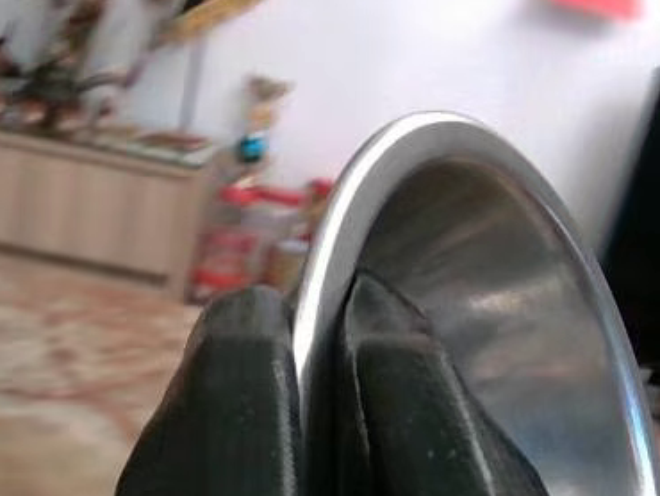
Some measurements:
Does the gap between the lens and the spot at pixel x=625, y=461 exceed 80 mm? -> Yes.
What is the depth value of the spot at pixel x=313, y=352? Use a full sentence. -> Relative to the camera, the spot at pixel x=313, y=352 sits at a depth of 85 mm.
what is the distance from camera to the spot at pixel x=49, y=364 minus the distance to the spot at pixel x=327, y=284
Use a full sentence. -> Behind the spot at pixel x=327, y=284, at a greater camera distance, sits the spot at pixel x=49, y=364, by 589 mm.
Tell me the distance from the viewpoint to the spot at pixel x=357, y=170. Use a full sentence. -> The image puts the spot at pixel x=357, y=170 at a depth of 104 mm.
